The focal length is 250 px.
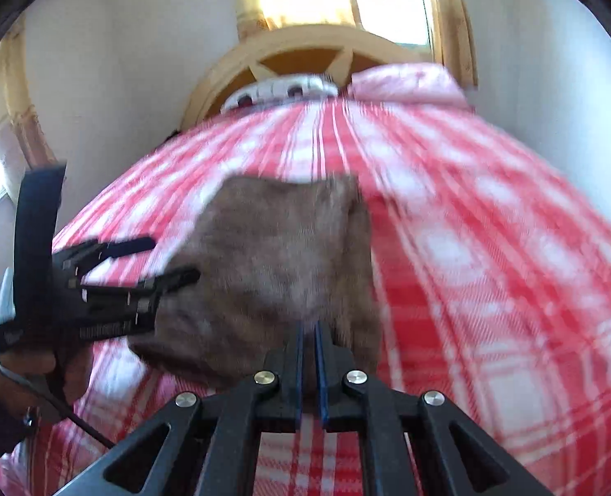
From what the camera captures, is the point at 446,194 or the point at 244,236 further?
the point at 446,194

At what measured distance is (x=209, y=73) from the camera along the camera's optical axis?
4.427ft

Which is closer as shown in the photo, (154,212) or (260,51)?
(154,212)

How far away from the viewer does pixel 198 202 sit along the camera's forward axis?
1.319 feet

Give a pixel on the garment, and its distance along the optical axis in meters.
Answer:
(278, 267), 0.184 meters

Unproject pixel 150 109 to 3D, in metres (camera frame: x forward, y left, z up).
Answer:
(1.552, 1.253, 1.153)

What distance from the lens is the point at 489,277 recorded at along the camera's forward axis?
0.190m

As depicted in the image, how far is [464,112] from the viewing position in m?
0.871

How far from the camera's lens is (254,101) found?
118.0 centimetres

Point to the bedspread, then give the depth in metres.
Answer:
[488,267], 0.201 metres

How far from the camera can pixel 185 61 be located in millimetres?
1319

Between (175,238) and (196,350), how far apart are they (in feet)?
0.752

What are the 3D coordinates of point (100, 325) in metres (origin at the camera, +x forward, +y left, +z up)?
(0.104, 0.117, -0.042)

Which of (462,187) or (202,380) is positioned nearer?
(202,380)

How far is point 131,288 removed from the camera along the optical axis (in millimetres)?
129

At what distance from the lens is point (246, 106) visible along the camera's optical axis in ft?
3.924

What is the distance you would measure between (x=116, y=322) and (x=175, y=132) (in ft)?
6.387

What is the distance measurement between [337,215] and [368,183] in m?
0.188

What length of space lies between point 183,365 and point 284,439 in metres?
0.086
